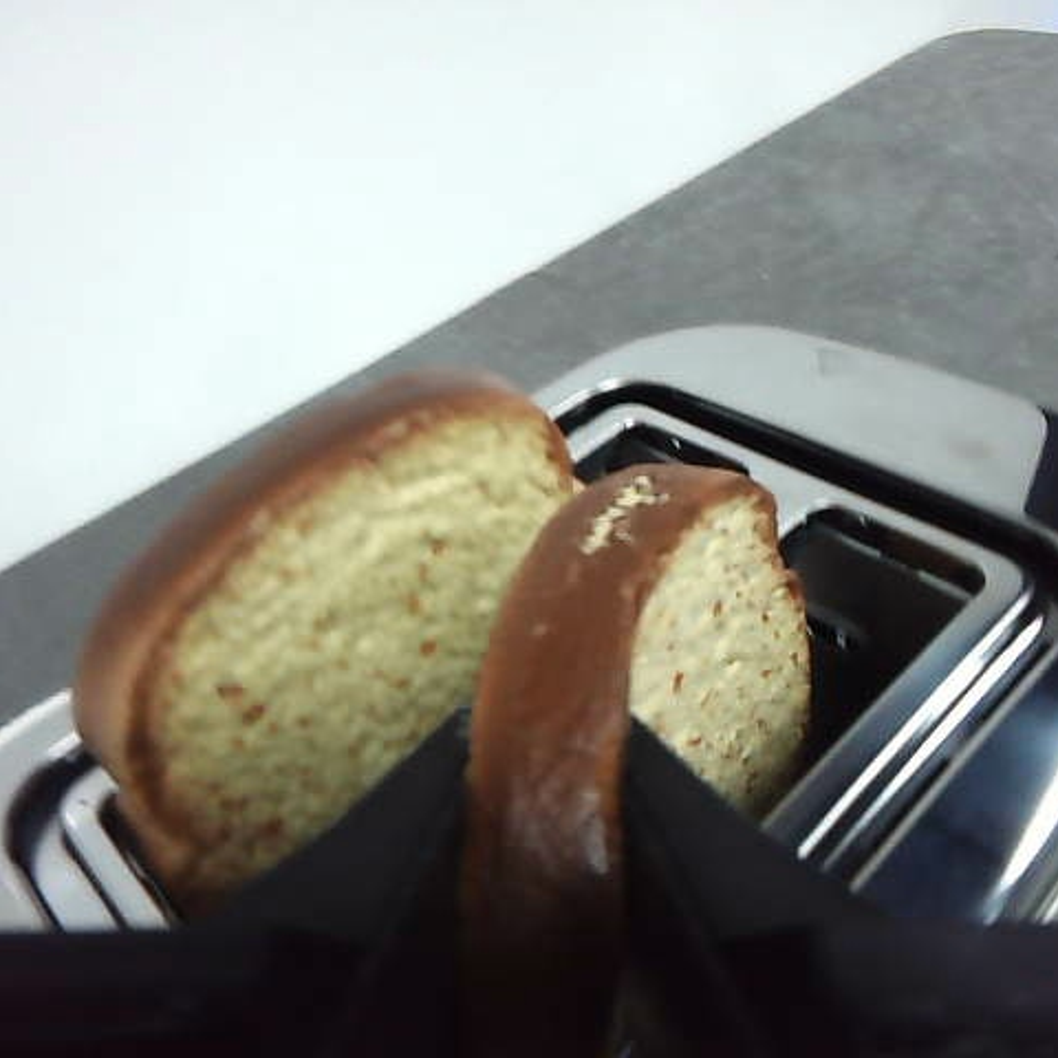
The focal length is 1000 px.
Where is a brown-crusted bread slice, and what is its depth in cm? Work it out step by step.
Location: (292, 638)
Opposite edges: (119, 792), (540, 412)
Apparent size = √((540 - 119)² + (792 - 412)²) = 567 px
True size ≈ 10.3 cm
Depth = focal length · true size / apparent size = 1000 · 10.3 / 567 = 18.2 cm
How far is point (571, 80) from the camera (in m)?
0.683
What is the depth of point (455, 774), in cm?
10.9
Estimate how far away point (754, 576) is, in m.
0.167
